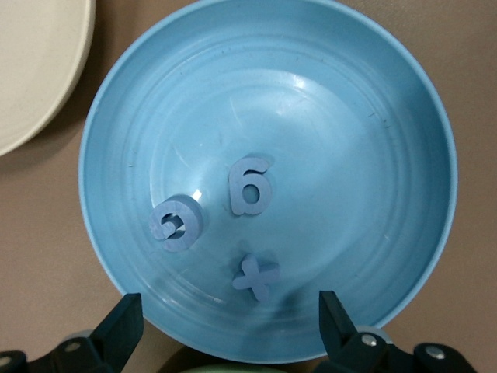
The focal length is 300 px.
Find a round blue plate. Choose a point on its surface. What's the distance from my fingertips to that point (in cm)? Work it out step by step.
Where the fingertips would meet: at (230, 297), depth ≈ 16.4 cm
Round blue plate: at (300, 85), depth ≈ 16.6 cm
Ahead = object depth - fingertip depth = 16.6 - 16.4 = 0.2 cm
Right of the fingertips ≈ 3.9 cm
Down from the fingertips ≈ -11.6 cm
Straight-line distance = √(ahead² + right² + down²) = √(0.2² + 3.9² + (-11.6)²) = 12.2 cm
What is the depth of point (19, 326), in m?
0.220
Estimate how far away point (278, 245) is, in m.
0.182
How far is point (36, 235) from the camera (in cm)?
20.5
